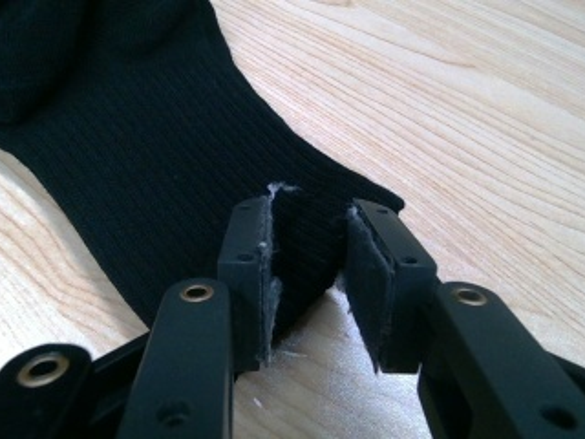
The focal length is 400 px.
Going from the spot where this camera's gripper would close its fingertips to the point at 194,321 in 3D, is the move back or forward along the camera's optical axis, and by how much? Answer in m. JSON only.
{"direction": "back", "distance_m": 0.051}

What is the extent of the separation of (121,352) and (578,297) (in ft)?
0.449

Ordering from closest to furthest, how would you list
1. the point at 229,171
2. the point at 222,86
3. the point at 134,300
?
the point at 134,300, the point at 229,171, the point at 222,86

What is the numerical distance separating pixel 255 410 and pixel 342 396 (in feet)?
0.076

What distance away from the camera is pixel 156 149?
0.383 feet

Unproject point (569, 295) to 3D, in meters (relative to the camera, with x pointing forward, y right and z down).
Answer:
(0.130, 0.089, 0.024)

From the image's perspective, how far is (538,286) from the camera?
0.130 metres

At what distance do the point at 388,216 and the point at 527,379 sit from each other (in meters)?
0.044

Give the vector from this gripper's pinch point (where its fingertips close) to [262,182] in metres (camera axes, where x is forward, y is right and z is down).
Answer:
(0.001, -0.013, -0.017)

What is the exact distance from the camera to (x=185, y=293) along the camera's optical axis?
0.224 feet

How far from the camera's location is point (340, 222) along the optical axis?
0.103 metres

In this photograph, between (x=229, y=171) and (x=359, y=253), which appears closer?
(x=359, y=253)

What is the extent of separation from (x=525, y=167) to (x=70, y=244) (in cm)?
16.1

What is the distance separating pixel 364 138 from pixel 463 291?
3.57 inches

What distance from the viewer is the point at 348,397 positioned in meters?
0.105

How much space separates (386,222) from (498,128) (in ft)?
0.348

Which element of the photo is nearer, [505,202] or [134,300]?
[134,300]

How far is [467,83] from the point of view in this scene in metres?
0.175

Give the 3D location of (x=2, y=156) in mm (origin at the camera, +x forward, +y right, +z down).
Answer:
(124, -94, -20)

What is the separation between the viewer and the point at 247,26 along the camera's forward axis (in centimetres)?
17.2

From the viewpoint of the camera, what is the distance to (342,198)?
112 mm

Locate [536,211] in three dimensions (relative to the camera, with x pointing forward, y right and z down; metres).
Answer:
(0.145, 0.087, -0.003)

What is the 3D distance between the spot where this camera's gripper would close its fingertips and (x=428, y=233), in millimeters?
46

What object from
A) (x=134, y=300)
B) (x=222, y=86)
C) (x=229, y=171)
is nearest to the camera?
(x=134, y=300)

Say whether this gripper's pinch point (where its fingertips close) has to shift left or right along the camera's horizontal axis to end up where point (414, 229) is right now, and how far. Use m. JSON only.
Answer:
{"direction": "right", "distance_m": 0.036}

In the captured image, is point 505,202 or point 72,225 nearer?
point 72,225

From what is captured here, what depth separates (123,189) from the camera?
0.105m
